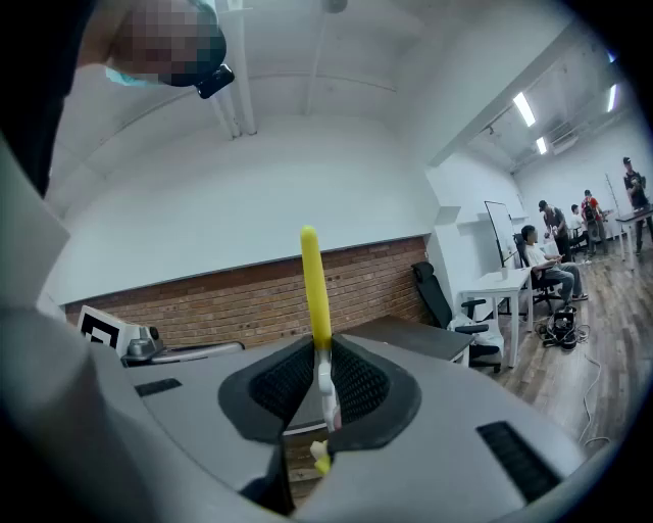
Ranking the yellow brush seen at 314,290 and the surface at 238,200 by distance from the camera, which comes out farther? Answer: surface at 238,200
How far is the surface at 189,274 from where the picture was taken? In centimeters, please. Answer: 94.2
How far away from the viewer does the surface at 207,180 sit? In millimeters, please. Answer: 1089
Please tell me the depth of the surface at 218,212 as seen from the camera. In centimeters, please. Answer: 106.3
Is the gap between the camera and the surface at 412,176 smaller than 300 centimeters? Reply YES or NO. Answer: YES
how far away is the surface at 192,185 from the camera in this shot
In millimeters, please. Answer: 1053
